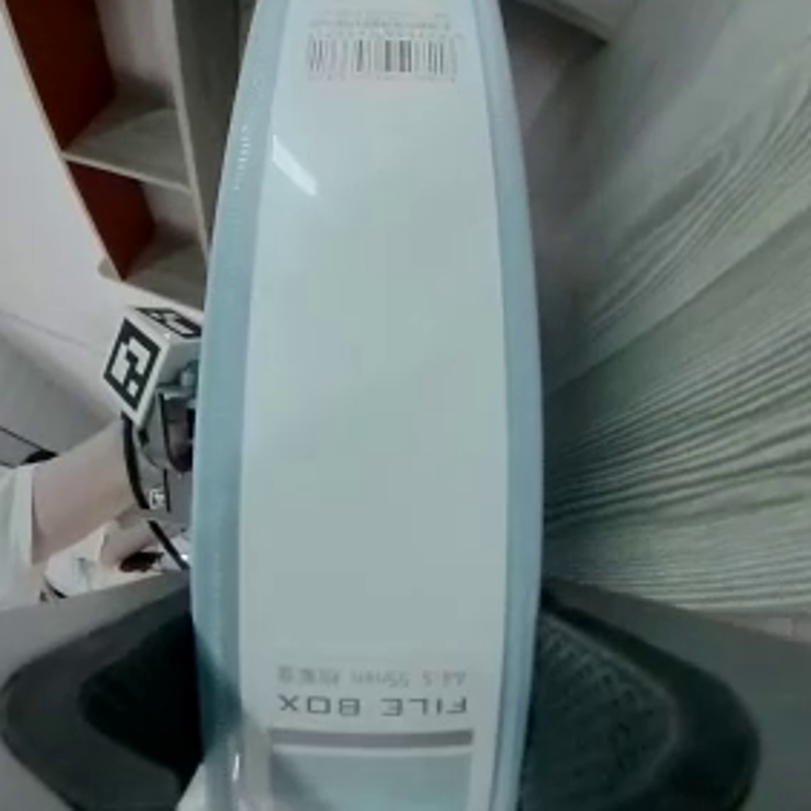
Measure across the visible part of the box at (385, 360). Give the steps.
True size ≈ 5.5 cm
Endpoints: (199, 360), (539, 360)
Size in pixels = 539 - 199 = 340 px
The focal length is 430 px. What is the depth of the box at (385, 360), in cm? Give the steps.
Distance from the camera = focal length × true size / size in pixels = 430 × 5.5 / 340 = 7.0 cm
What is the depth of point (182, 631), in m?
0.07
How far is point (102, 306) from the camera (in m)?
1.26
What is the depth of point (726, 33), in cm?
13.1
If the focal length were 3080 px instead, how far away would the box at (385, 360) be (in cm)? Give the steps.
Distance from the camera = focal length × true size / size in pixels = 3080 × 5.5 / 340 = 49.8 cm
